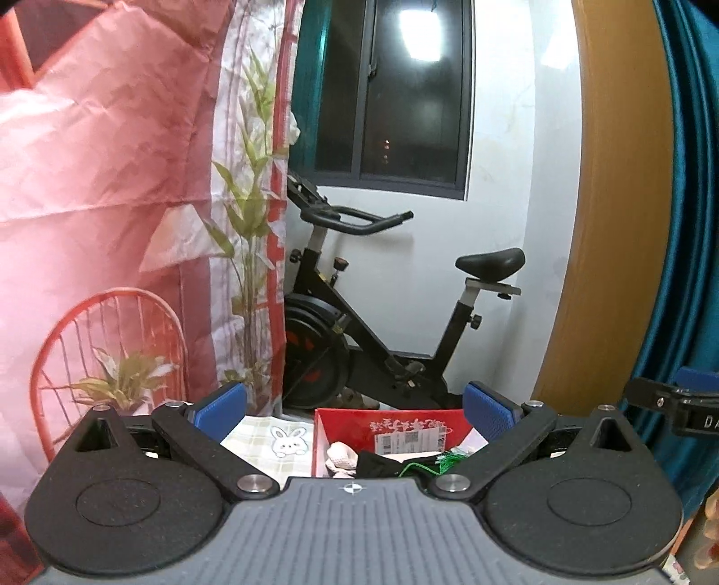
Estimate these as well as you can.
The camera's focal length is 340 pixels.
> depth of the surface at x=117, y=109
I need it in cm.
38.3 centimetres
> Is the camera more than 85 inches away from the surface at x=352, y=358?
nope
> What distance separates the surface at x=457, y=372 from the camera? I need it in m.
1.524 metres
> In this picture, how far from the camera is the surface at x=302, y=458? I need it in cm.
58.5 centimetres
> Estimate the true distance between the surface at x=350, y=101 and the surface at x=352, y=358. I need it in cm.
122.3 centimetres
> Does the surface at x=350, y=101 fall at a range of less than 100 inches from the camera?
yep
